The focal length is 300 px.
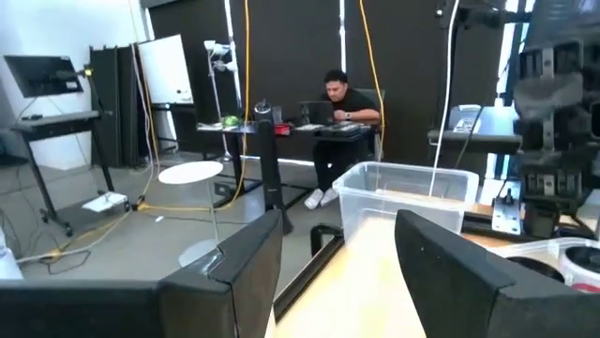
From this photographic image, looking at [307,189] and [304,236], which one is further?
[307,189]

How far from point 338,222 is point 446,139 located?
164.6cm

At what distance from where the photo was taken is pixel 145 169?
415.8 cm

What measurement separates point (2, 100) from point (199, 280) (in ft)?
13.055

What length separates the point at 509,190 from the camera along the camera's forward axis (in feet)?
2.539

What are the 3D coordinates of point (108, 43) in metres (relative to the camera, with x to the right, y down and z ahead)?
(-2.586, -1.705, 3.996)

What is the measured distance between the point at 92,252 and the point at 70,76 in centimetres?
168.4

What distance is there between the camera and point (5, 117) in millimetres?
2843

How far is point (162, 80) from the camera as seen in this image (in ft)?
13.504

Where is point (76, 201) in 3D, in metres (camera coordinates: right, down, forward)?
(-2.352, 0.305, 3.124)

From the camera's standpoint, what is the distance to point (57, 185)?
359.0 cm

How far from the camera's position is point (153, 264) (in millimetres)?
2117

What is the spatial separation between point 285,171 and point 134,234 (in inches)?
71.35

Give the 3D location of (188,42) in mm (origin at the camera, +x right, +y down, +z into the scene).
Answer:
(-1542, -1751, 4092)

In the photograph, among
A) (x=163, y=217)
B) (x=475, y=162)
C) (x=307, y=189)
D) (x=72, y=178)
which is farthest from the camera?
(x=72, y=178)

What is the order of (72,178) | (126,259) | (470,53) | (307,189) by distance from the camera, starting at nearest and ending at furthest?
(126,259)
(470,53)
(307,189)
(72,178)

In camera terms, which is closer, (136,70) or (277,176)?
(277,176)

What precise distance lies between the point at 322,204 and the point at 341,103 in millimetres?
972

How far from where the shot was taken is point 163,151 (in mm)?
4440

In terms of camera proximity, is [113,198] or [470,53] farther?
[113,198]

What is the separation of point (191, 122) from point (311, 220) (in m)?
2.594

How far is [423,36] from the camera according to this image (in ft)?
8.950

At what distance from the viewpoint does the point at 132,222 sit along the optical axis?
2764 millimetres
